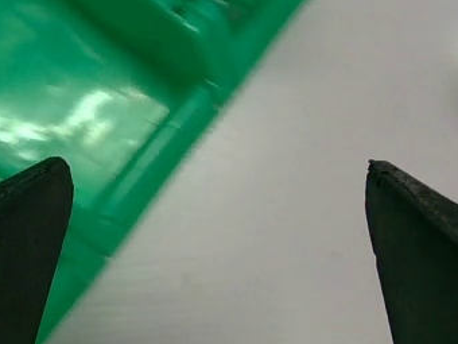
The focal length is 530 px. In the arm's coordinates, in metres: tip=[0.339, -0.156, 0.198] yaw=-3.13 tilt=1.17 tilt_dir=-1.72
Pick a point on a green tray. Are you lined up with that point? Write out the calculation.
Green tray: at (7, 31)
Where the gripper would land, going straight down: (133, 208)
Offset right in the picture ≈ -0.075 m
Offset up in the picture ≈ 0.105 m
Picture right, in the arm's axes = (cos(yaw), sin(yaw)) = (cos(-3.13), sin(-3.13)) = (-1.000, -0.012)
Picture up, in the arm's axes = (-sin(yaw), cos(yaw)) = (0.012, -1.000)
Move = offset right × picture right + offset up × picture up = -0.075 × (-1.000, -0.012) + 0.105 × (0.012, -1.000) = (0.076, -0.104) m
Target = tip + move = (0.339, -0.156) + (0.076, -0.104) = (0.415, -0.260) m
Length of the move = √(0.076² + (-0.104)²) = 0.129 m
Lined up (within 0.02 m)? 0.129 ≥ 0.02, so no
